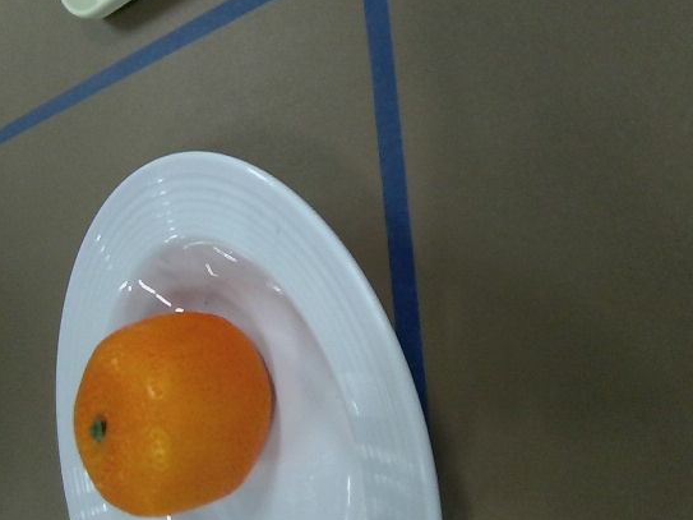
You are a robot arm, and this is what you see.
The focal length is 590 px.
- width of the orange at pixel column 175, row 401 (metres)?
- 0.065 metres
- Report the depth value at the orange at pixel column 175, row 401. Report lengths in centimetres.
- 18.5 centimetres
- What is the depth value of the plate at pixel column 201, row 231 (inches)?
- 7.9 inches
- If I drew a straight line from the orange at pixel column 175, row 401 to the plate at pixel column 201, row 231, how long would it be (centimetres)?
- 5.6 centimetres
